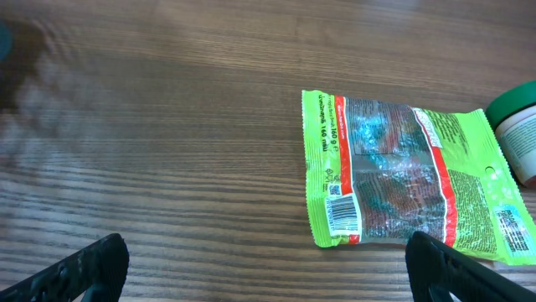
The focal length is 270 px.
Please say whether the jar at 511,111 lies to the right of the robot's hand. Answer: Yes.
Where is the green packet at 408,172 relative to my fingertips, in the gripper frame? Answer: Shift 10.9 centimeters to the right, 3.5 centimeters down and 11.2 centimeters forward.
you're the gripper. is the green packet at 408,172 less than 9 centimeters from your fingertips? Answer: No.
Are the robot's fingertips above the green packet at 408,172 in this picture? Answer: No.
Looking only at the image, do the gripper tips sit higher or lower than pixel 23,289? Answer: In the image, the gripper tips appear higher than pixel 23,289.
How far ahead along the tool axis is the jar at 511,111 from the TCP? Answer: About 17.1 centimeters, forward only.
